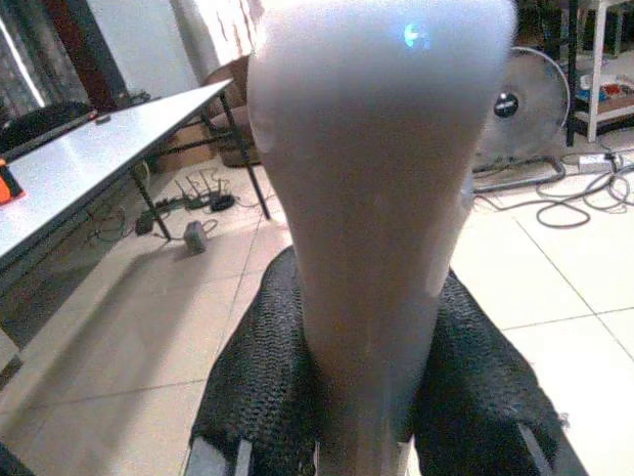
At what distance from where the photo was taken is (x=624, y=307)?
3.166ft

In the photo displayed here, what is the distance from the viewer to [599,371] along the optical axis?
0.853 m

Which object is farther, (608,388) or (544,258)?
(544,258)

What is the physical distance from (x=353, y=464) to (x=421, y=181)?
5.3cm

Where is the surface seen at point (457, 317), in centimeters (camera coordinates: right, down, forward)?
(2.2, 1.3, 6.7)

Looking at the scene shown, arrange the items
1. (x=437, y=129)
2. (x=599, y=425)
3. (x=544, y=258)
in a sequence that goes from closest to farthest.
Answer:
(x=437, y=129) < (x=599, y=425) < (x=544, y=258)

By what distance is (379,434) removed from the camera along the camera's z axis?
6.7 centimetres

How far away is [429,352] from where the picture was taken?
0.063m

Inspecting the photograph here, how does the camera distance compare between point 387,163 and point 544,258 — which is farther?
point 544,258

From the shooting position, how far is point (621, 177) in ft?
4.636

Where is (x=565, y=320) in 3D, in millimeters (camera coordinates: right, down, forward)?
(587, 195, 976)

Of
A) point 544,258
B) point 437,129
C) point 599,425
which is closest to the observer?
point 437,129

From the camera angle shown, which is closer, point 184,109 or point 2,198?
point 2,198

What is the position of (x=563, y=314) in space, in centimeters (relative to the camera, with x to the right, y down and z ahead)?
(59.1, 18.4, 99.2)

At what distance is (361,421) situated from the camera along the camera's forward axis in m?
0.065

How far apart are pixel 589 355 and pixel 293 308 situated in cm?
103.4

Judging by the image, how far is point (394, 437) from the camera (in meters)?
0.069

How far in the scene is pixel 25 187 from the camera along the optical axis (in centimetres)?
90.1

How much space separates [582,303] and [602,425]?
1.059 ft

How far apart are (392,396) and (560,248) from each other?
1324 mm

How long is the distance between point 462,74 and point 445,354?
4.1 centimetres

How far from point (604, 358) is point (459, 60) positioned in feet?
3.423

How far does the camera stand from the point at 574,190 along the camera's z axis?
1.420 m
